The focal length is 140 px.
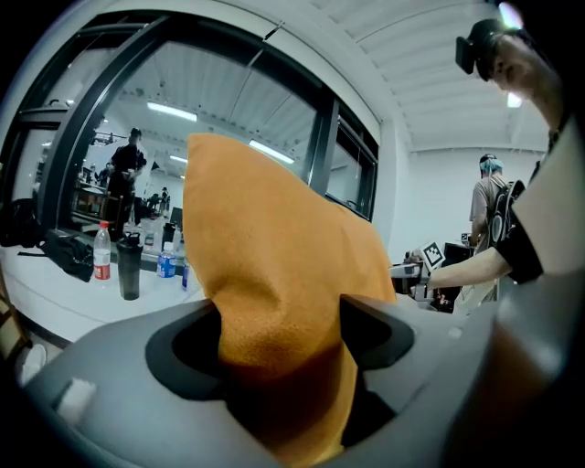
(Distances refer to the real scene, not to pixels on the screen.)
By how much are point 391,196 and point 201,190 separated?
173.0cm

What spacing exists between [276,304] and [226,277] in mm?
35

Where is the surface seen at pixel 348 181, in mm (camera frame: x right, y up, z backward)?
(795, 727, -1698)

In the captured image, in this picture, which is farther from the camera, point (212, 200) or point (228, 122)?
point (228, 122)

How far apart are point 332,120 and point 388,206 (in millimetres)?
1041

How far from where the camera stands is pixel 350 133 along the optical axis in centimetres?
110.5

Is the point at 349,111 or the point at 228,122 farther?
the point at 228,122

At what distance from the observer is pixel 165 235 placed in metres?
0.754

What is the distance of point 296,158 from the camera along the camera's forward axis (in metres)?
3.520

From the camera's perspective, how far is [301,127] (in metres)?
2.320

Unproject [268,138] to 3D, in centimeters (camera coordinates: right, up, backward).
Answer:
(-49.1, 228.1, -283.4)

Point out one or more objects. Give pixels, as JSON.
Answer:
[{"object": "bottle", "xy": [102, 251]}, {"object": "white tabletop", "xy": [55, 297]}, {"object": "dark flask", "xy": [129, 265]}]

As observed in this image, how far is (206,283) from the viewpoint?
8.3 cm

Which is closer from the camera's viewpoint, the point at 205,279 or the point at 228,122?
the point at 205,279

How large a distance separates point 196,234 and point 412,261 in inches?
17.87

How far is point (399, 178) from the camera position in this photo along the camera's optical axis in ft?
4.374

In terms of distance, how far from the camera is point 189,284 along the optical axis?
0.432 m

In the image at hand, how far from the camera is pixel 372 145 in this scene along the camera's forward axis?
55.78 inches
